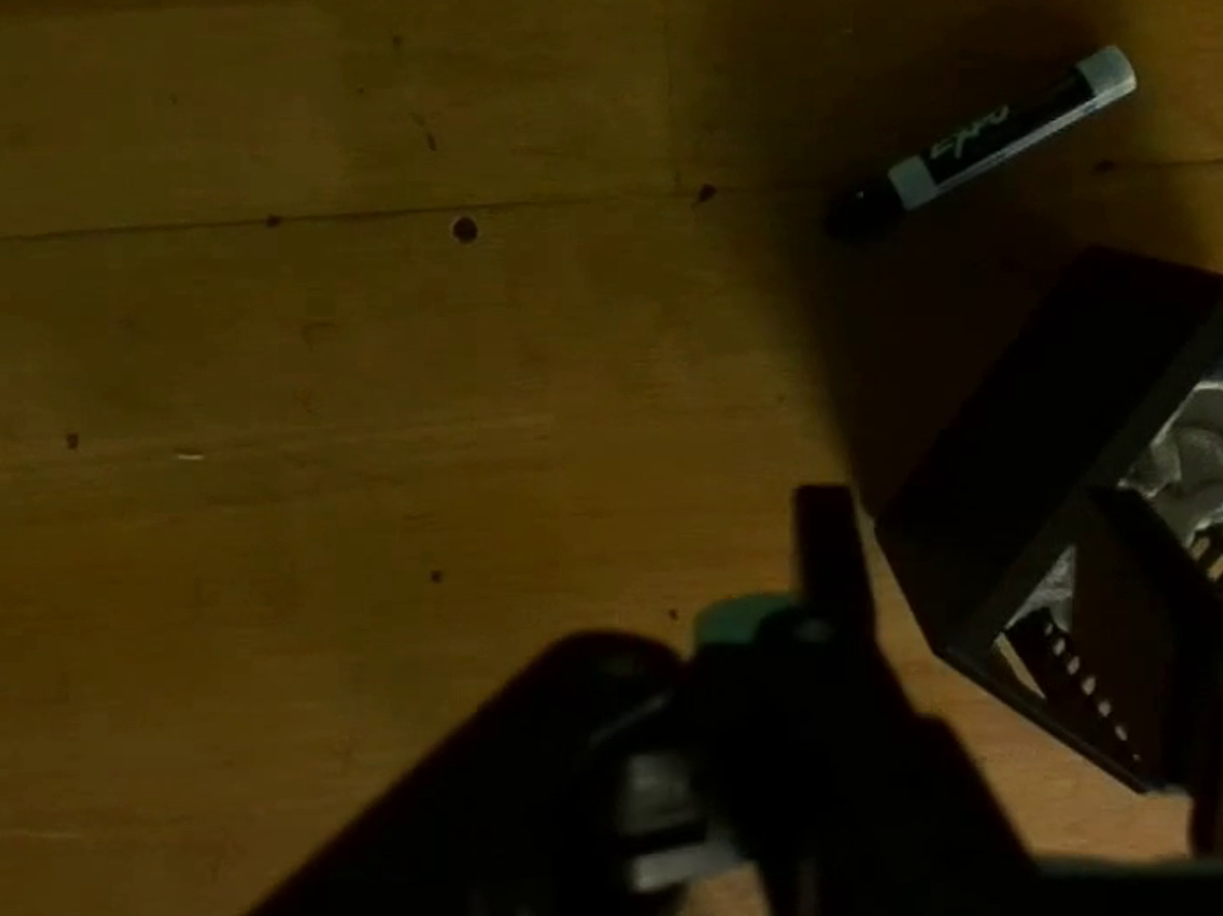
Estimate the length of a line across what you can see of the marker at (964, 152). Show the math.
Physical size ~ 12.1 cm
Edges: (826, 229), (1129, 63)
Size in the image = sqrt((1129 - 826)**2 + (229 - 63)**2) = 345 px
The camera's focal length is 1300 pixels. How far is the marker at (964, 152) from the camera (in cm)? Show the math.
Distance = focal length * physical size / size in the image = 1300 * 12.1 / 345 = 45.6 cm
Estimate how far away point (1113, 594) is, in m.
0.158
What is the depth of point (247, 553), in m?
0.498
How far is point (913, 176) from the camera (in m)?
0.464
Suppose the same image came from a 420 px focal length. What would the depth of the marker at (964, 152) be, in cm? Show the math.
Distance = focal length * physical size / size in the image = 420 * 12.1 / 345 = 14.7 cm
